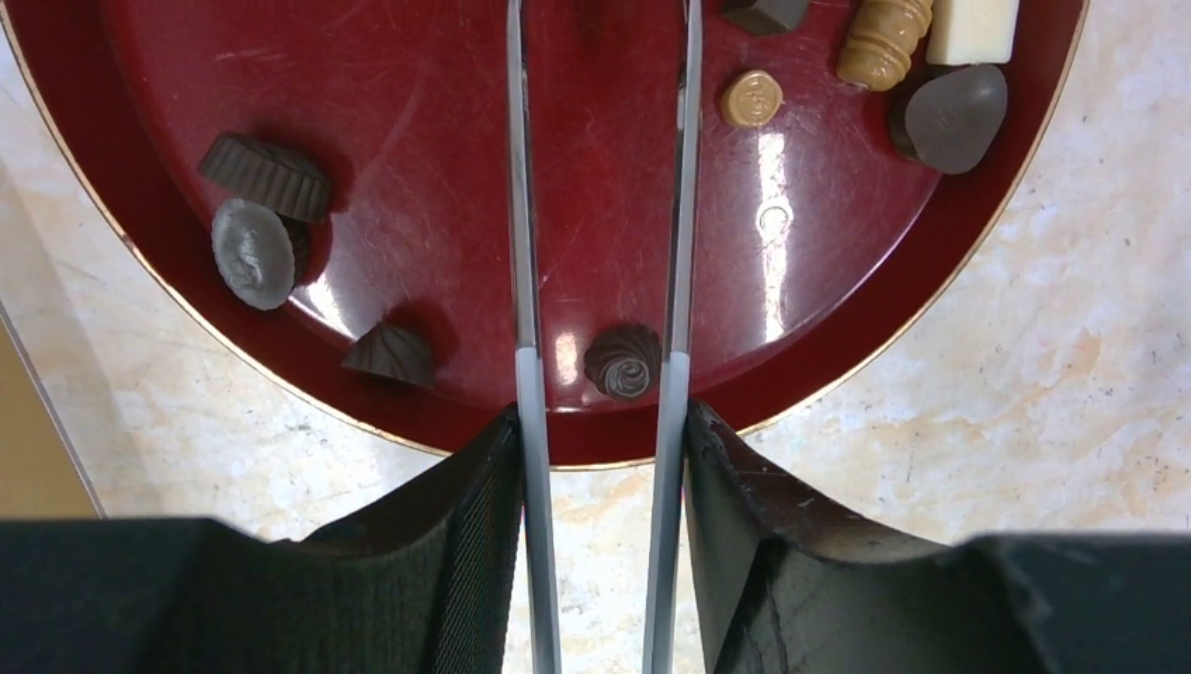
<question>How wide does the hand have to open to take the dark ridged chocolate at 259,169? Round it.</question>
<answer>2 centimeters wide.</answer>
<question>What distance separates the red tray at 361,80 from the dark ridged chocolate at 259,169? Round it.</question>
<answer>4 centimeters or so.</answer>
